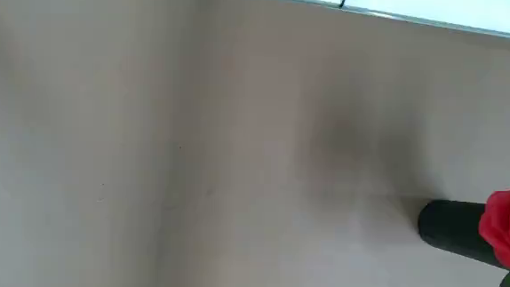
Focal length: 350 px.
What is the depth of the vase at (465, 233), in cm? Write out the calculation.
True size ≈ 9.0 cm
Opposite edges: (459, 254), (476, 203)
Apparent size = √((476 - 459)² + (254 - 203)²) = 54 px
Distance from the camera = focal length × true size / apparent size = 350 × 9.0 / 54 = 58.3 cm
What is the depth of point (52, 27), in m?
0.62
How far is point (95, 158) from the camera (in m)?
0.63
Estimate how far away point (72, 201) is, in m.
0.62
